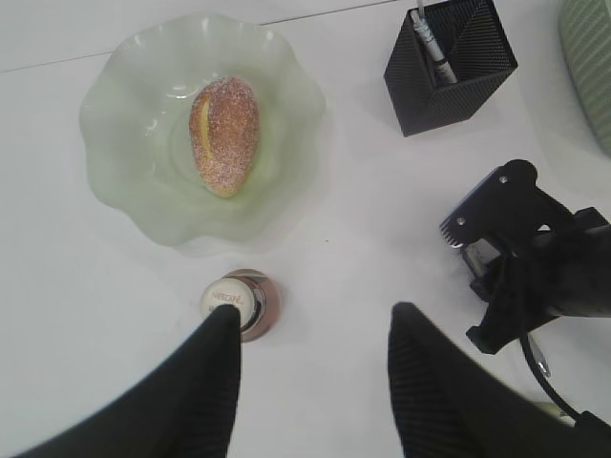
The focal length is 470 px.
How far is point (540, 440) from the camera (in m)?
0.064
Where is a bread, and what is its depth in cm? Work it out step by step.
Location: (226, 134)
Endpoints: (224, 78), (224, 197)
Span in pixels = 197 - 78 = 119 px
Real span ≈ 11.0 cm
Depth = focal length × real span / span in pixels = 470 × 11.0 / 119 = 43.4 cm
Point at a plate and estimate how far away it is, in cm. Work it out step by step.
Location: (115, 114)
Endpoints: (82, 136), (320, 122)
Span in pixels = √((320 - 82)² + (136 - 122)²) = 238 px
Real span ≈ 21.2 cm
Depth = focal length × real span / span in pixels = 470 × 21.2 / 238 = 41.9 cm
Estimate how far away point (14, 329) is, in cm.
44.2
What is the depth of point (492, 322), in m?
0.331
